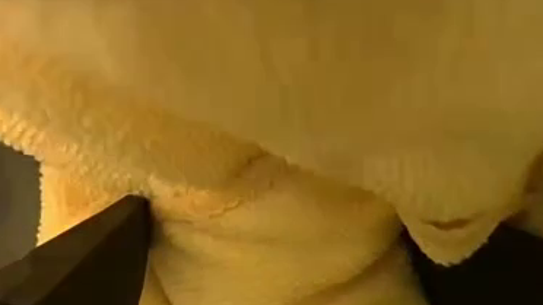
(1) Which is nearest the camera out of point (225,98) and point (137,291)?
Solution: point (225,98)
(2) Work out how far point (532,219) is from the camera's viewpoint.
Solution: 8.5 centimeters
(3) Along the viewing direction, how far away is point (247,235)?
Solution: 9.0 centimeters
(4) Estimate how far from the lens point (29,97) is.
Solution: 7.4 centimeters
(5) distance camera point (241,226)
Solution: 9.0 centimeters
